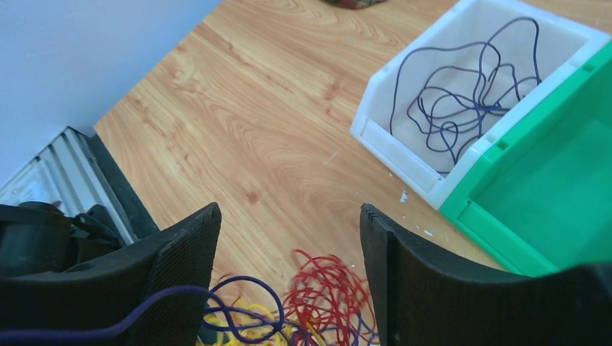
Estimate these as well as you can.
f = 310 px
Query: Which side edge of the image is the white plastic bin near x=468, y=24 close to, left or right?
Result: right
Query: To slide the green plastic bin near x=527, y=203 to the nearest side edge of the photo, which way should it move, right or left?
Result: right
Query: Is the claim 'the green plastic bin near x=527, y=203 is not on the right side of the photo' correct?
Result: no
